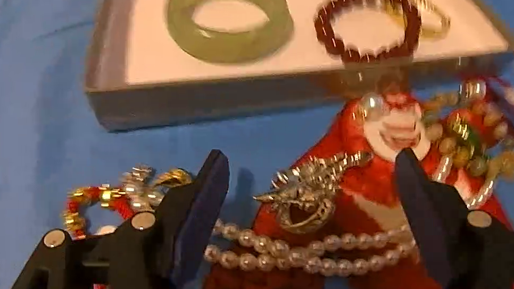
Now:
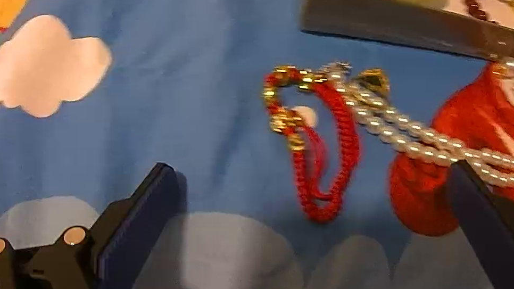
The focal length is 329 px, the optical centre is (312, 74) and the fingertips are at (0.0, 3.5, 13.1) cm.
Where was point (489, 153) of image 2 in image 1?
[336, 239]
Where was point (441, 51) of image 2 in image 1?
[278, 111]
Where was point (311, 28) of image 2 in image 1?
[114, 127]
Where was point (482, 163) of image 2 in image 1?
[320, 257]
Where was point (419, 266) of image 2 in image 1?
out of view
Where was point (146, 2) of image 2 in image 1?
out of view
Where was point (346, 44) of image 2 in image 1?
[155, 137]
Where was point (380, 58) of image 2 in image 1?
[192, 147]
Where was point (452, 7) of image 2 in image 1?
[295, 44]
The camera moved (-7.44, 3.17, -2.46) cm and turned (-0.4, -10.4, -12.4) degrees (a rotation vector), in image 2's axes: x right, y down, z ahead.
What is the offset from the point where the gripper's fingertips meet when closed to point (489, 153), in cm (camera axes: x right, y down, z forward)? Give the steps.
In image 1: (336, 239)
Lens distortion: too large to triangulate
Depth ≈ 14.9 cm
Right of the camera ≈ 9.1 cm
Down from the camera ≈ 4.1 cm
From the fingertips = (right, down, depth) − fingertips = (9.1, 4.1, 14.9) − (0.0, 3.5, 13.1) = (9.1, 0.6, 1.8) cm
Would closing now pinch that exact spot? no
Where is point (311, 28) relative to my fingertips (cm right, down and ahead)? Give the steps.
In image 1: (114, 127)
Lens distortion: too large to triangulate
Depth ≈ 17.9 cm
Right of the camera = (x − centre x) × depth / focal length = (311 − 312) × 17.9 / 329 = -0.1 cm
Down from the camera = (y − centre y) × depth / focal length = (28 − 74) × 17.9 / 329 = -2.5 cm
From the fingertips = (right, down, depth) − fingertips = (-0.1, -2.5, 17.9) − (0.0, 3.5, 13.1) = (-0.1, -6.0, 4.8) cm
Would closing now pinch that exact spot? no
